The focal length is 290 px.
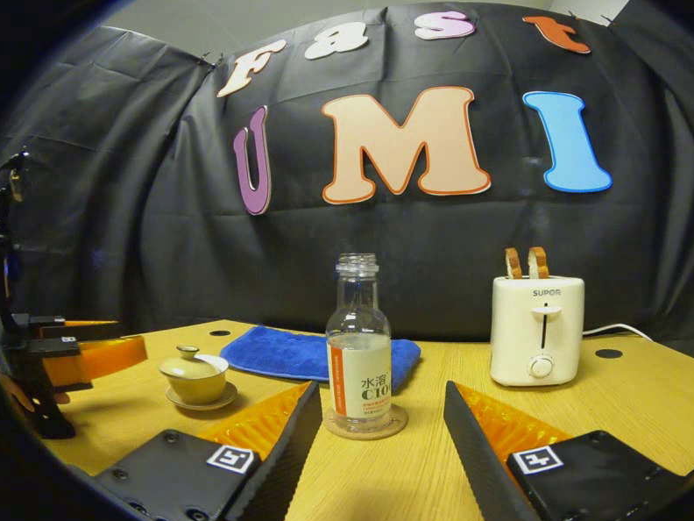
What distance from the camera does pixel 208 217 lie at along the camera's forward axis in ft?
2.35

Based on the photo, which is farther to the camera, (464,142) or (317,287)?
(317,287)

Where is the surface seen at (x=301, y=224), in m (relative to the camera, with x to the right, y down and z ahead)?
(-0.105, -0.092, 0.631)

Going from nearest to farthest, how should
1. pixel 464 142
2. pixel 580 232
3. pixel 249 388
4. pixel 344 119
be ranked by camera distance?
pixel 249 388
pixel 580 232
pixel 464 142
pixel 344 119

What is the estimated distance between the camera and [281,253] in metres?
0.66

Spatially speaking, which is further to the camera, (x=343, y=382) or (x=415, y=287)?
(x=415, y=287)

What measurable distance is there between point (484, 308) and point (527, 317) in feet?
0.73

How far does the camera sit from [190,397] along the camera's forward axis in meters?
0.23

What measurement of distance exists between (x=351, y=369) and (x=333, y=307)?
0.40 metres

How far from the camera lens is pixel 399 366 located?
36.3 cm

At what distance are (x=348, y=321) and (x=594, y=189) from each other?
50.0cm

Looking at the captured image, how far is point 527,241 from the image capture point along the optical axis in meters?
0.42

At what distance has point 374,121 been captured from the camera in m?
0.52

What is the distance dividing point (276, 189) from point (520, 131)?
1.859 ft

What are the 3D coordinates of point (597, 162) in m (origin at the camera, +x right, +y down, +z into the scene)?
(0.453, -0.216, 0.330)

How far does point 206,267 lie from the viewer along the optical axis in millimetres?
714

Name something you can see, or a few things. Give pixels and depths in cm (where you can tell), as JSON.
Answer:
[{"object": "water bottle", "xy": [358, 351]}, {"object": "cork coaster", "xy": [395, 420], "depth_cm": 23.9}, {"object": "wooden table", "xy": [617, 399]}]

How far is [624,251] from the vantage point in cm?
31.5
